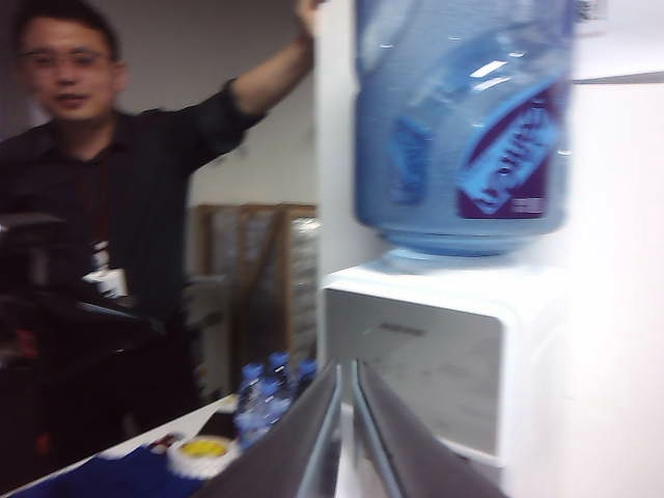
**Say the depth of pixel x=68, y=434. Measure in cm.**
Around 107.6 centimeters.

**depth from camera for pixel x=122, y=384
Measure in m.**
Close to 1.116 meters.

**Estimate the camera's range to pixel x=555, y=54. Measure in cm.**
Somewhere near 47.3 centimeters.

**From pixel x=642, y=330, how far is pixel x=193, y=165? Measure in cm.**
About 95.3 centimeters.

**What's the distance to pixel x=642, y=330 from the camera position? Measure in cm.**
Looks like 62.7 centimeters.

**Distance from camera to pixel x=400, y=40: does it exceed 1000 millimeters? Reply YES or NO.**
NO

